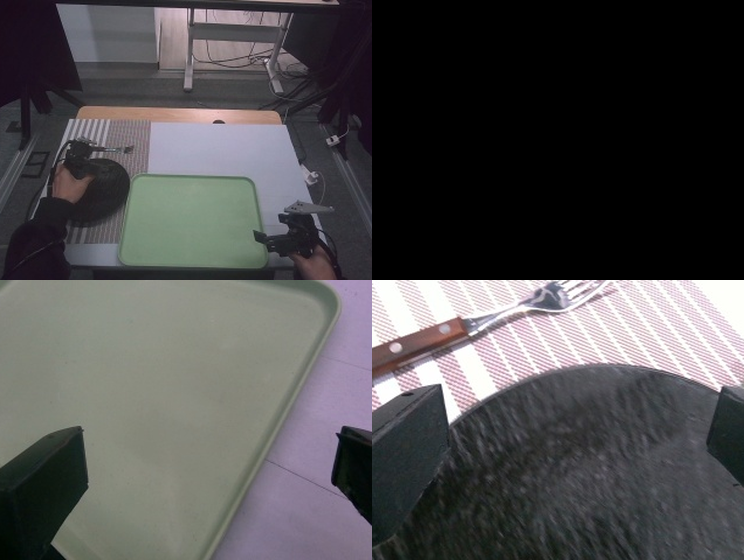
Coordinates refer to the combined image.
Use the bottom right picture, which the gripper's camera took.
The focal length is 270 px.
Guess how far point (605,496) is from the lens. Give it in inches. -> 5
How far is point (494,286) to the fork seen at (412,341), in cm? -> 6
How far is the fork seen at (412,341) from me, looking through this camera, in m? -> 0.14
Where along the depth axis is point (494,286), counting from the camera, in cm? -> 16
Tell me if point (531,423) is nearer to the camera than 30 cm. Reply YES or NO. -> YES
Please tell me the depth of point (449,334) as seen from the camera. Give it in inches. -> 6
